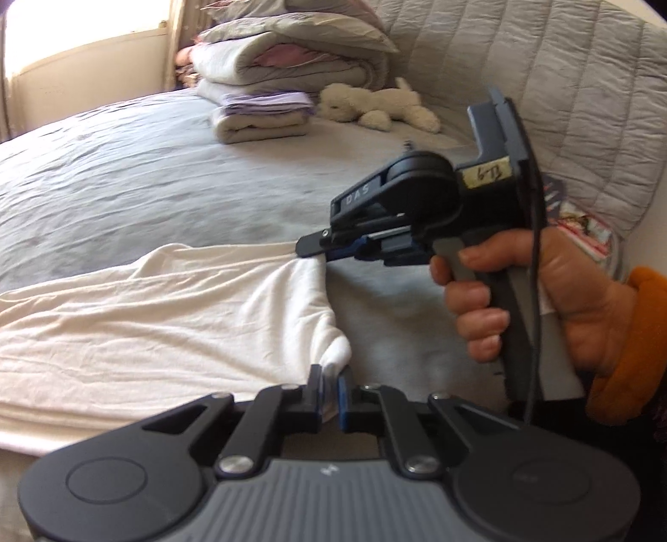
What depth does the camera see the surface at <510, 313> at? 6.7 inches
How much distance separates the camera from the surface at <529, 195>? 5.9 inches
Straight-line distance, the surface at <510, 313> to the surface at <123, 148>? 27.9 inches
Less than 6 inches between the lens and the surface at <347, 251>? no
